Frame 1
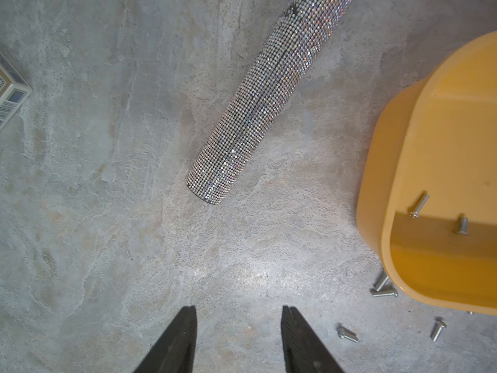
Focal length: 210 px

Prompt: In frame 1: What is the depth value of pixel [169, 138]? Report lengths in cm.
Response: 19.9 cm.

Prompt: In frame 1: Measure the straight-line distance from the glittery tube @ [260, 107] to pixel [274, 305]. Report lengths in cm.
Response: 18.8 cm.

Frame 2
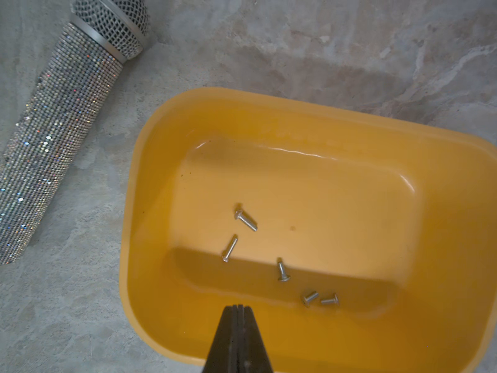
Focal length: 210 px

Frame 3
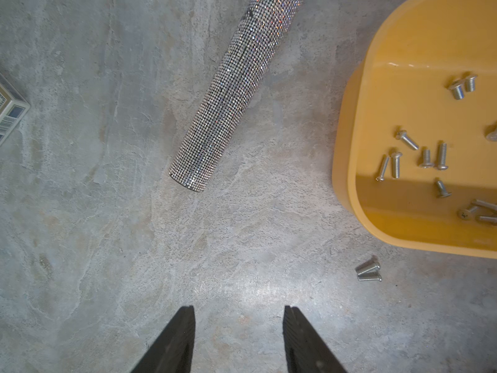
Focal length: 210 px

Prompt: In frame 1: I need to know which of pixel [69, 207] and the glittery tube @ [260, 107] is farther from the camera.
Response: Pixel [69, 207].

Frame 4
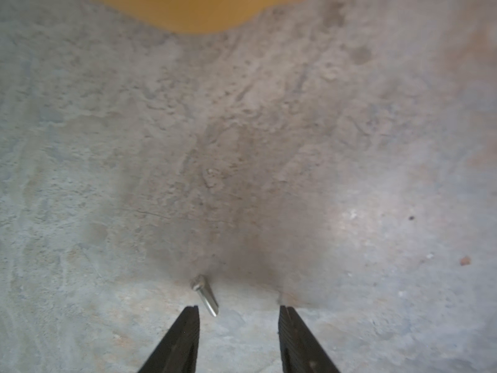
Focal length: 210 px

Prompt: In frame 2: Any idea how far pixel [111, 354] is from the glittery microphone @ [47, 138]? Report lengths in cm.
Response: 19.3 cm.

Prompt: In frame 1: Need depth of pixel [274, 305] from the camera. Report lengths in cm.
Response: 22.4 cm.

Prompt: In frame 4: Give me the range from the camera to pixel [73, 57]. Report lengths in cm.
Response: 7.6 cm.

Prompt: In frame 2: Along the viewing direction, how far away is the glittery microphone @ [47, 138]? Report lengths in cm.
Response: 14.7 cm.

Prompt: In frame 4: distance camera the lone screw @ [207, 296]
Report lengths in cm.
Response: 10.4 cm.

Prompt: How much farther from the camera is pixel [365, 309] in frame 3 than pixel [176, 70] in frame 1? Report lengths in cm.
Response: 3.9 cm.

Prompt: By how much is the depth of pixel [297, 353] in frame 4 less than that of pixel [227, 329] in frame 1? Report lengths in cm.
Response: 16.5 cm.

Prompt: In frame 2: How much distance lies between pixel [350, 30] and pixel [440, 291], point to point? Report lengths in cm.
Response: 20.9 cm.

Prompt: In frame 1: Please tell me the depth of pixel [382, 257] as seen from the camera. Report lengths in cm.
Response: 14.6 cm.

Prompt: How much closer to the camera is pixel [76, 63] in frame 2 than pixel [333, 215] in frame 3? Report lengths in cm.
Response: 8.0 cm.

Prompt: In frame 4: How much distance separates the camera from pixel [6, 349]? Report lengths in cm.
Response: 15.5 cm.

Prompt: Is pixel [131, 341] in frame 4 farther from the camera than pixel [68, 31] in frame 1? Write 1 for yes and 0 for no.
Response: 0

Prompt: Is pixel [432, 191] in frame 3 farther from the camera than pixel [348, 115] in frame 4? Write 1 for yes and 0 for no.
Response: 1

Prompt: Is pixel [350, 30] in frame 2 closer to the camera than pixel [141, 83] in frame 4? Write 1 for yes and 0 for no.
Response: 0

